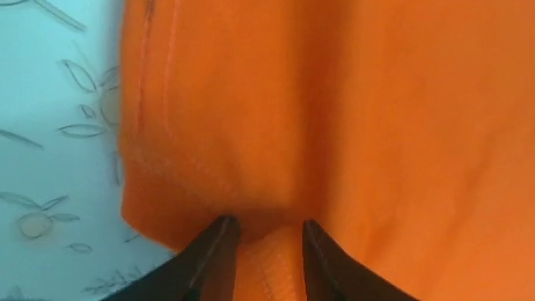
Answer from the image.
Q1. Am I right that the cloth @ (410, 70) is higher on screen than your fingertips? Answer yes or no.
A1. Yes

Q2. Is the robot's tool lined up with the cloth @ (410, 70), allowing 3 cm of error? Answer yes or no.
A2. No

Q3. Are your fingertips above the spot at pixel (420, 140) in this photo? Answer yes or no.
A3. No

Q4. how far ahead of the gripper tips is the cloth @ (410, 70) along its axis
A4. Around 4.6 cm

